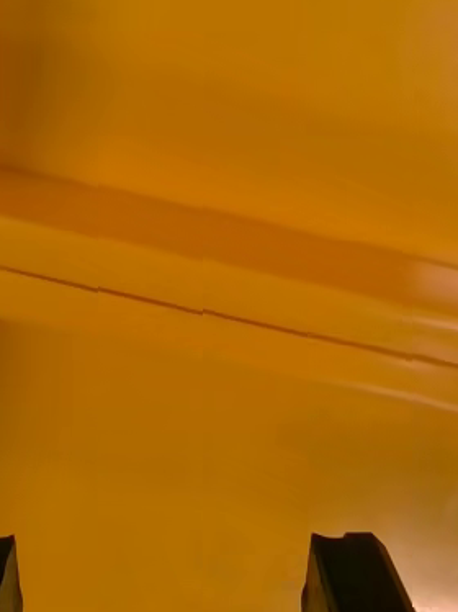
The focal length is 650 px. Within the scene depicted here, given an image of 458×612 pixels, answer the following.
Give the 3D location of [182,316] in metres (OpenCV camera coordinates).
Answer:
(-0.014, 0.003, 0.193)

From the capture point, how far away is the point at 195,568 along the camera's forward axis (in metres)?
0.296

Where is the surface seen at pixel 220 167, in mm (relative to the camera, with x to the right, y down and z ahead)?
(-3, -53, 244)

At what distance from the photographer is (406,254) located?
0.260m

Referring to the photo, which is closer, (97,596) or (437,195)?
(437,195)

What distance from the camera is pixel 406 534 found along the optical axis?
0.980ft

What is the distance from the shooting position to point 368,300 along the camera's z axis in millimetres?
197

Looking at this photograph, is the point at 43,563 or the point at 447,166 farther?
the point at 43,563

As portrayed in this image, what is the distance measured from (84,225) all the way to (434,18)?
0.149 meters

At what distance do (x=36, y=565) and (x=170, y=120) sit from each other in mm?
202

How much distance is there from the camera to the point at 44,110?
0.232 meters

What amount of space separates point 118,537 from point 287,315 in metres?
0.150

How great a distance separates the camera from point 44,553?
0.288 meters

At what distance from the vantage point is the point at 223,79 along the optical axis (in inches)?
9.21

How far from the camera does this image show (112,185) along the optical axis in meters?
0.243

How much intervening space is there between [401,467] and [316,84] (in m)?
0.163

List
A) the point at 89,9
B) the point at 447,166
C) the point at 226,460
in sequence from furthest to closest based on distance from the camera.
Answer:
the point at 226,460 > the point at 447,166 > the point at 89,9

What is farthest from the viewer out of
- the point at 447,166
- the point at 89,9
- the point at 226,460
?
the point at 226,460

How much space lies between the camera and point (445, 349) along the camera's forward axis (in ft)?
0.663

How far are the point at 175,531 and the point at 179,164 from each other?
158 millimetres

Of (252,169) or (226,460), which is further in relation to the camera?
(226,460)

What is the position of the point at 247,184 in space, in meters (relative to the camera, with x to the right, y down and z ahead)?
(0.007, -0.047, 0.247)

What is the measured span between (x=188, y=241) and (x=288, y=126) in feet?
0.223
